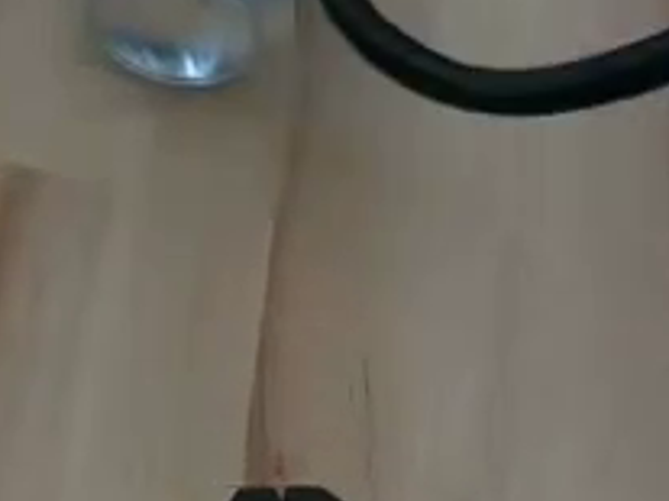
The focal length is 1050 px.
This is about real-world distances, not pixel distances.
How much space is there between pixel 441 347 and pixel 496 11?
129 mm

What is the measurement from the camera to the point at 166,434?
27.2 centimetres

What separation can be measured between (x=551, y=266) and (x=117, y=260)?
0.429 ft

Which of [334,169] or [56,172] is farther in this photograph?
[334,169]

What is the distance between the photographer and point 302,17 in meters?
0.35

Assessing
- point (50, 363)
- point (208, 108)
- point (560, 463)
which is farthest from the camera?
point (208, 108)

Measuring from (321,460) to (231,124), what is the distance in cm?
10.8

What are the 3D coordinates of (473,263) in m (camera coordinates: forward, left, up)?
(0.323, -0.040, -0.004)

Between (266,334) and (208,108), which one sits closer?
(266,334)

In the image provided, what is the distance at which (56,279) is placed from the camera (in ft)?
0.93

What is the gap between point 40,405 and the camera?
0.27 m

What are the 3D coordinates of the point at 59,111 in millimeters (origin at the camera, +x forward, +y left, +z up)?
(310, 83, 42)

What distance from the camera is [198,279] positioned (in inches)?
11.67

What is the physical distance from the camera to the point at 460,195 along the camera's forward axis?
0.33 m

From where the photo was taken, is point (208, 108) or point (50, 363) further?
point (208, 108)

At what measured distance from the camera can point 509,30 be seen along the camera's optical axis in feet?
1.22

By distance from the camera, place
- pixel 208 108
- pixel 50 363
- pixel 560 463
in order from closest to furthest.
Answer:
pixel 50 363, pixel 560 463, pixel 208 108

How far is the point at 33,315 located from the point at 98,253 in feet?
0.09

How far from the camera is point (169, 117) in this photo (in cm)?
31.9

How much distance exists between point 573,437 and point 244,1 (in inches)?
5.97

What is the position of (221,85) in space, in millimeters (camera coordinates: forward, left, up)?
(330, 36, 51)

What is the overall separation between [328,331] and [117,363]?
0.06 meters

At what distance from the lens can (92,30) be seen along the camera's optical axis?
30.2 cm
